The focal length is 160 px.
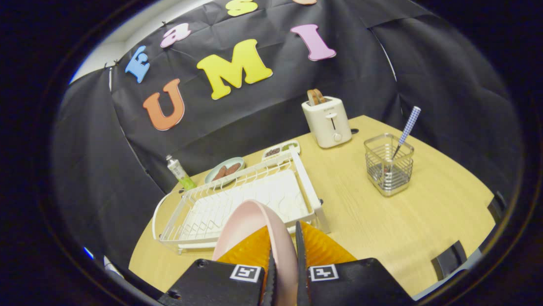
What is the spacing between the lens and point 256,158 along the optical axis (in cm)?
74.5

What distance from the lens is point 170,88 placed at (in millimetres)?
701

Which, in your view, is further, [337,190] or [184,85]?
[184,85]

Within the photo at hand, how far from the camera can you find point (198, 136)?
0.82 meters

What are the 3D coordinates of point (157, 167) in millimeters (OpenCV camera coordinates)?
(-789, 98, 875)

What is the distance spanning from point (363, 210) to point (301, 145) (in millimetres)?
468

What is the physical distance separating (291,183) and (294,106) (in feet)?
1.62

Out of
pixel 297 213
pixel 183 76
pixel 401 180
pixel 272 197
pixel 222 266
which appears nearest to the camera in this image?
pixel 222 266

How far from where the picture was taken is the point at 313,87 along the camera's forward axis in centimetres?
71.6

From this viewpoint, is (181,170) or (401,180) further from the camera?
(181,170)

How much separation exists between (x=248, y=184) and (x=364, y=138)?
454mm

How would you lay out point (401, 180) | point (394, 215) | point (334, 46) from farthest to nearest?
point (334, 46)
point (401, 180)
point (394, 215)

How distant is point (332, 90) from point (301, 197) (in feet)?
2.16

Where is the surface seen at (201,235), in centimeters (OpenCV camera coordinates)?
(-19.7, 25.0, 34.0)

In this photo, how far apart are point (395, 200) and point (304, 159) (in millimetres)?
355

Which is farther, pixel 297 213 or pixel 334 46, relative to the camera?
pixel 334 46

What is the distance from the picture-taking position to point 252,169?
462 mm

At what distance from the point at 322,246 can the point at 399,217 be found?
0.23 m

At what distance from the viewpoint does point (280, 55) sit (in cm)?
65.1

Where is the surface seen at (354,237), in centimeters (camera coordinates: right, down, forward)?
(14.0, 16.8, 20.9)

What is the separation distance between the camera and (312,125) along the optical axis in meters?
0.54

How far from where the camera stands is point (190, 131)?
2.658 feet

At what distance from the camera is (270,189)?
441mm
